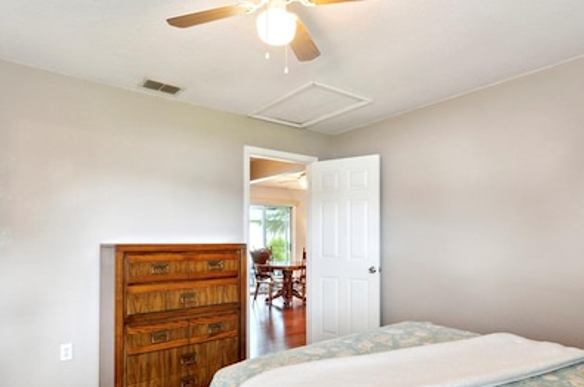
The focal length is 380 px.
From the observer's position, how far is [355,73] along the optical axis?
8.99 ft

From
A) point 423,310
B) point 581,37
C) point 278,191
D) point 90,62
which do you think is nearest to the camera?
point 581,37

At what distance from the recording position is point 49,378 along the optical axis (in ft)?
8.24

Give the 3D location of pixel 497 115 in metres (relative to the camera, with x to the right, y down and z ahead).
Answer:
(1.54, -0.56, 2.84)

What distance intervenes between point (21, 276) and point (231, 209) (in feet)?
5.20

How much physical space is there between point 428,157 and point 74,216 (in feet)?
9.19

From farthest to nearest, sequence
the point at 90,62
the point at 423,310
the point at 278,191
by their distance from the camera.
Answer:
the point at 278,191, the point at 423,310, the point at 90,62

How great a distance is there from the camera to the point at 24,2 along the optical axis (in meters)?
2.03

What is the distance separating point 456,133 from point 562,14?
1181mm

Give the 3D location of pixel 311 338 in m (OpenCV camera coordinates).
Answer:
(0.20, 1.50, 3.72)

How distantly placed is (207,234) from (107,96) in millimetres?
1274

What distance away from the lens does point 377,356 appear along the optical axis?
4.75 ft

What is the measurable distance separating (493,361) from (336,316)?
2.27 m

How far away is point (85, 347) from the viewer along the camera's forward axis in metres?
2.66

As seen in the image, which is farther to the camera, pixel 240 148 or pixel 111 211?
pixel 240 148

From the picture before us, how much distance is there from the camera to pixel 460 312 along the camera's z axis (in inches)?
114

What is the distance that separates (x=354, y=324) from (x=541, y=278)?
1.65 meters

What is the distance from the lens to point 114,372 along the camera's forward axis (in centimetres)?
233

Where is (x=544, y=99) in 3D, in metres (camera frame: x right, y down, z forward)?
(1.72, -0.62, 2.58)

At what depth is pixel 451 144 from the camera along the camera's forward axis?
313 centimetres

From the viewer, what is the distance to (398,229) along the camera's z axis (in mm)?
3466

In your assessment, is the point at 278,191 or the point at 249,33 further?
the point at 278,191

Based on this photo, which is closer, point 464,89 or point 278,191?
point 464,89
